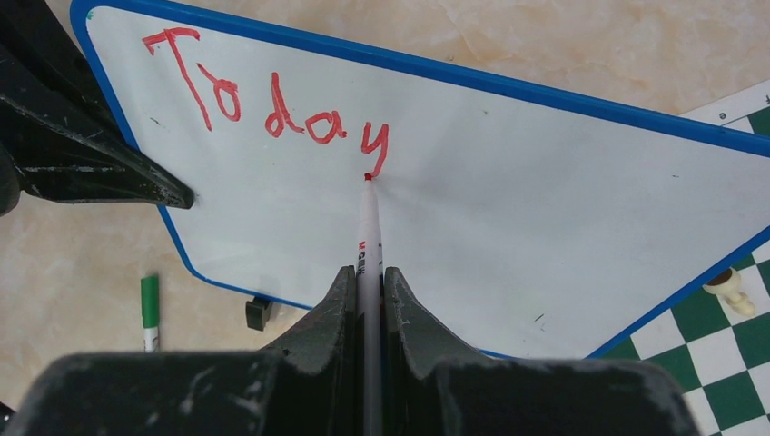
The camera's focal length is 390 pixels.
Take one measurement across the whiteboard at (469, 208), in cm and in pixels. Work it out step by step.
True span ~ 29.7 cm
Endpoints: (121, 128), (726, 267)
Span in pixels = sqrt((726 - 121)**2 + (267 - 128)**2) = 621 px
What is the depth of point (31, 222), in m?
0.331
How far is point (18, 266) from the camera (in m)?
0.331
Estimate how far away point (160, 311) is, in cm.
32.5
